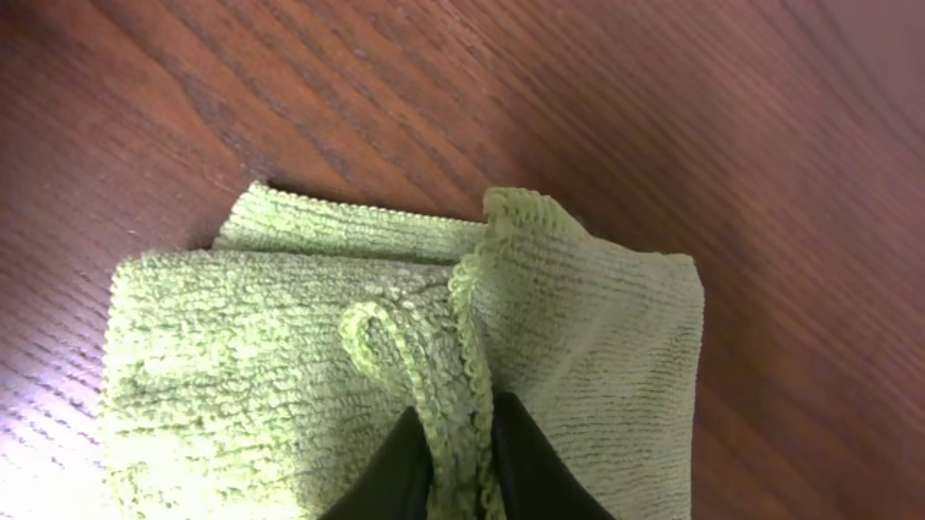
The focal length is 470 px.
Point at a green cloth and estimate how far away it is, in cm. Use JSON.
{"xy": [226, 447], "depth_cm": 10.4}
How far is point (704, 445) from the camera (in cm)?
18.2
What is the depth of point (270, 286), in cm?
11.7
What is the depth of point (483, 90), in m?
0.173
